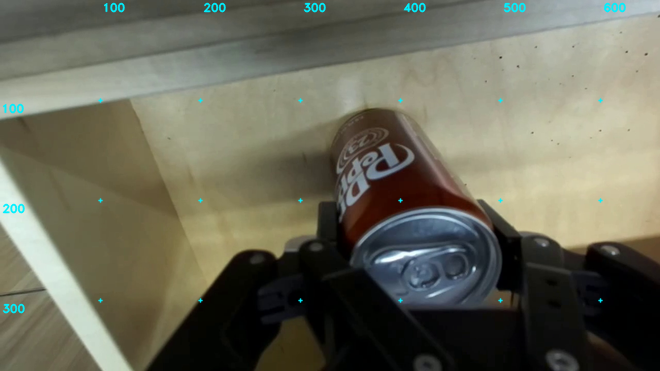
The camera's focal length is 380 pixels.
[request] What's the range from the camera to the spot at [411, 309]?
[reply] 3.9in
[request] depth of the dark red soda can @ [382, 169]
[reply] 5.6in
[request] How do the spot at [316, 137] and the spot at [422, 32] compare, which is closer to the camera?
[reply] the spot at [422, 32]
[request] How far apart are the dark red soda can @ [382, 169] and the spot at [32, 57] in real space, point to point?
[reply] 4.2in
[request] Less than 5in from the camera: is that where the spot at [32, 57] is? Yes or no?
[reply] yes
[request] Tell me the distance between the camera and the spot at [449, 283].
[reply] 5.2in
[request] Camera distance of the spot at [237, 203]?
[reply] 9.3in
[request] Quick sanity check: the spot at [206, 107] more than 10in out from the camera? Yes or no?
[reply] no
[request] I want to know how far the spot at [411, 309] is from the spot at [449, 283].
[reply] 1.5in
